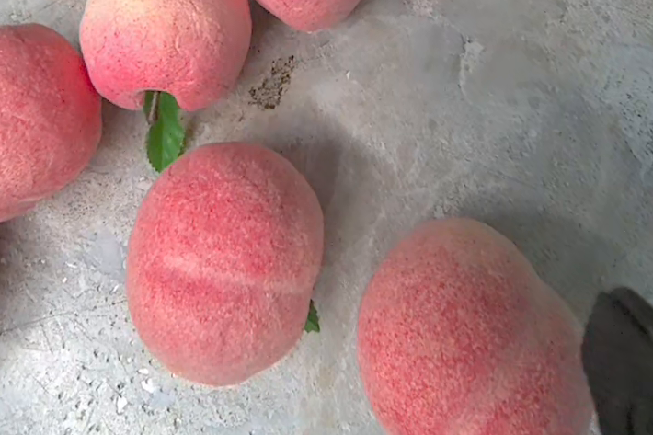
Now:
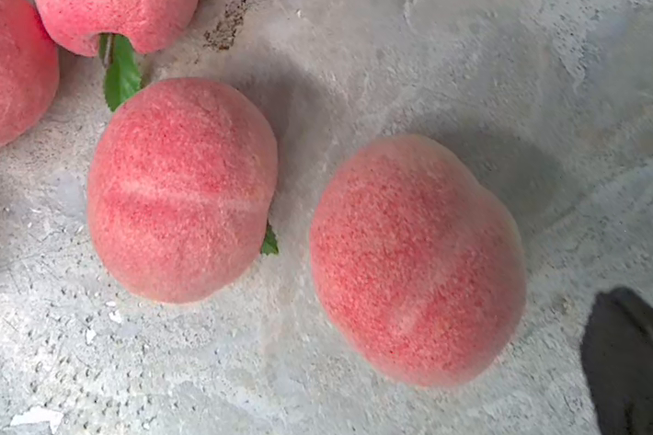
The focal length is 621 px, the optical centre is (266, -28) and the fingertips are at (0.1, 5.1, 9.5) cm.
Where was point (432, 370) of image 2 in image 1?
out of view
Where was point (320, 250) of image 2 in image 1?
[370, 345]
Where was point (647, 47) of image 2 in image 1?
out of view
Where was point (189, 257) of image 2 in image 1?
[232, 342]
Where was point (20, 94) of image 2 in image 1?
[63, 149]
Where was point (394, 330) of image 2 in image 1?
out of view
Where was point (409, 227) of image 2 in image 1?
[469, 333]
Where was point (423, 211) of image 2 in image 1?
[484, 316]
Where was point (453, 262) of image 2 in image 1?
[517, 376]
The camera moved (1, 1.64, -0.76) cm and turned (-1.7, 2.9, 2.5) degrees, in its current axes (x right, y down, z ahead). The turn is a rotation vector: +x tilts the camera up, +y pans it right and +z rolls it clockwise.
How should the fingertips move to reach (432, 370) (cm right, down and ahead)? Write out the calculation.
In image 1: out of view, so can't triangulate
Estimated depth ≈ 20.2 cm
Right of the camera ≈ 5.4 cm
Down from the camera ≈ 12.1 cm
From the fingertips = (right, down, depth) - fingertips = (5.4, 12.1, 20.2) - (0.1, 5.1, 9.5) = (5.3, 7.0, 10.7) cm
Between the fingers? no
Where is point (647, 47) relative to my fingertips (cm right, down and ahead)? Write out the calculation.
In image 1: out of view, so can't triangulate
Estimated depth ≈ 28.2 cm
Right of the camera ≈ 17.3 cm
Down from the camera ≈ 3.2 cm
From the fingertips = (right, down, depth) - fingertips = (17.3, 3.2, 28.2) - (0.1, 5.1, 9.5) = (17.2, -1.9, 18.7) cm
Between the fingers? no
